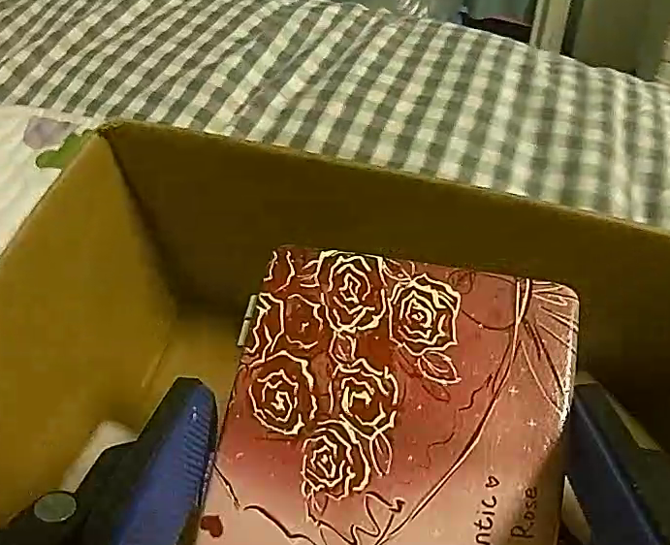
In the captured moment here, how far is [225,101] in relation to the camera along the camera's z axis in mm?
347

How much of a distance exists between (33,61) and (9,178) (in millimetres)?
120

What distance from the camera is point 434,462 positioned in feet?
0.337

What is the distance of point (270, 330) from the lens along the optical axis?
0.118 metres

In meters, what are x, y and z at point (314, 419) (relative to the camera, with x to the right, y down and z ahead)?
(-0.004, 0.027, 0.108)

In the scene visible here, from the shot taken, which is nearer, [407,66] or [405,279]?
[405,279]

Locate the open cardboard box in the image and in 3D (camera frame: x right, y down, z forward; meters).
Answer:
[448,181], at (0.030, -0.024, 0.154)

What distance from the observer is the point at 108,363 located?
0.698 feet

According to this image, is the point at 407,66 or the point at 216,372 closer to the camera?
the point at 216,372

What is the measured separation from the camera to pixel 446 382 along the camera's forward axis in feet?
0.357

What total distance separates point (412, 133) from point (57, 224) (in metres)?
0.207

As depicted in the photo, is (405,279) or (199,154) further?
(199,154)

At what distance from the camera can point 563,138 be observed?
312mm

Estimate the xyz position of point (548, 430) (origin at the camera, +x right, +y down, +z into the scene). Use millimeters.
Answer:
(39, 30, 103)

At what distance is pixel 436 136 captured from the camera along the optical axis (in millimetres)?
317

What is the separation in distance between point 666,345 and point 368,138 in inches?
7.77

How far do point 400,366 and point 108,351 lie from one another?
140 mm

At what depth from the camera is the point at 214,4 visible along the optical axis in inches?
16.51
